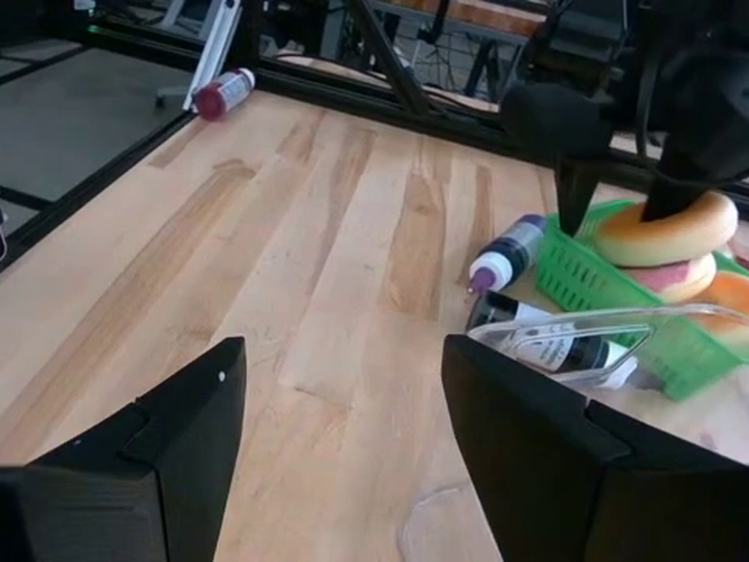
To tow the bottle @ x=506, y=256 farther from the doughnut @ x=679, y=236, which way should the robot drag it, right or left? -> left
To reach the doughnut starting at the bottle @ x=506, y=256, which would be the wrong way to move in the image, left or right? -> left
To set a sponge in the same half of the image as the part of the basket @ x=579, y=280, should the robot put it in the right or left half? -> right
Hooking the basket @ x=579, y=280 and towing it rightward across the picture would take it which way, away from the centre or toward the centre? -> away from the centre
